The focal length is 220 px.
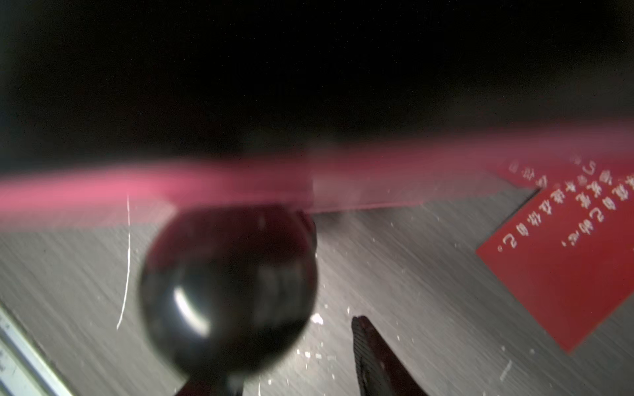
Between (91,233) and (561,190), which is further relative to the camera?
(91,233)

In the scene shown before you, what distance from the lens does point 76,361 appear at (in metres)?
0.20

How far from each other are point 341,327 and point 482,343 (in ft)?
0.36

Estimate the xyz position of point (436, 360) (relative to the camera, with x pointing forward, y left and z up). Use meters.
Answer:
(0.177, -0.104, -0.120)

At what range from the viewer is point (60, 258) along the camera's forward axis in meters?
0.21

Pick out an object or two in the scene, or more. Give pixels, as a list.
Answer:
- black knobs (228, 291)

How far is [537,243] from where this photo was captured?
0.18 m

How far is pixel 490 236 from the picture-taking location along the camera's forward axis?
179mm

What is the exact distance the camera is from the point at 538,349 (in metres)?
0.17

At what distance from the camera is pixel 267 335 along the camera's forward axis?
0.06m

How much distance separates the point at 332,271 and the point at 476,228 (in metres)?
0.12

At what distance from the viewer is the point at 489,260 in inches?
7.01

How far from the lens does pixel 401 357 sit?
179 mm

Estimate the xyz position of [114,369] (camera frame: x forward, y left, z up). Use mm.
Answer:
(196, 170, -141)

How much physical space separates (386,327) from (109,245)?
25.4 centimetres

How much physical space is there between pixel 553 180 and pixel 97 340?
409mm
